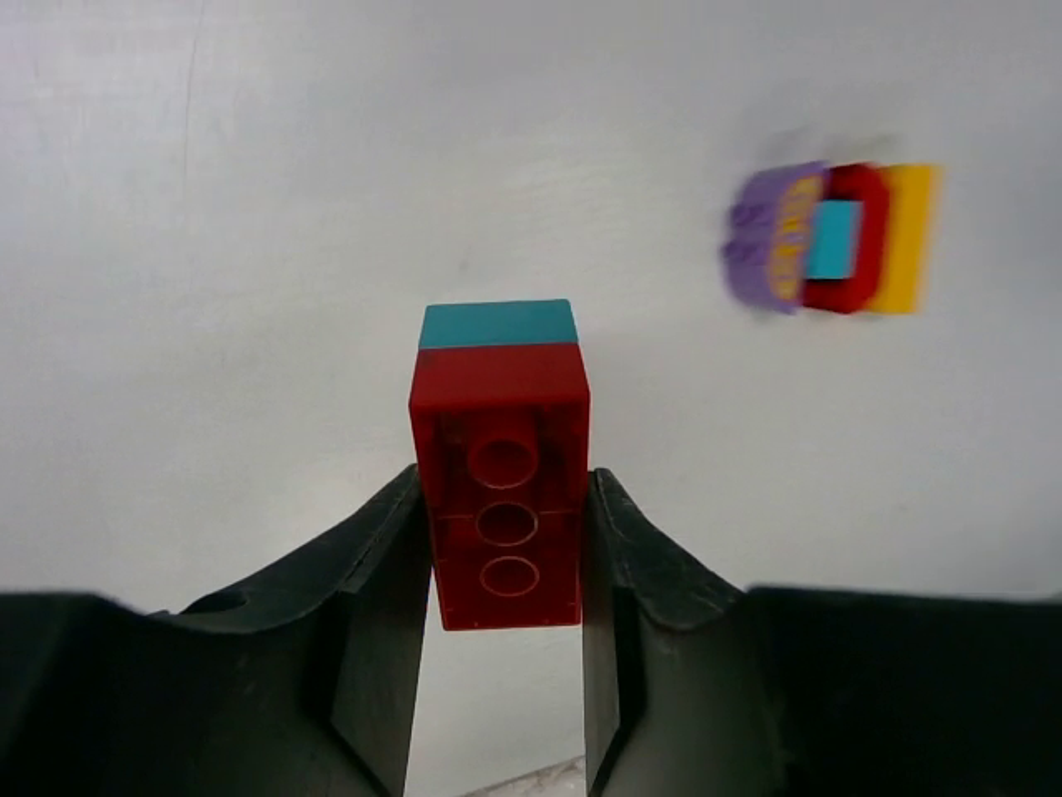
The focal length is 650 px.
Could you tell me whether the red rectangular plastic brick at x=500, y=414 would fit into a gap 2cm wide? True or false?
False.
